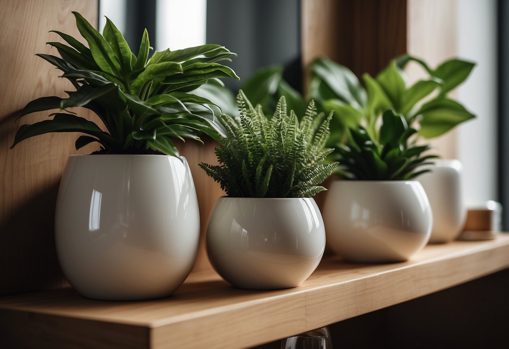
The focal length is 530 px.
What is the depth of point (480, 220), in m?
1.368
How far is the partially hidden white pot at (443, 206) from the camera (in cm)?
123.6
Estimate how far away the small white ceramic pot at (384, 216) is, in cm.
94.1
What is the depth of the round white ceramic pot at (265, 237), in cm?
68.2
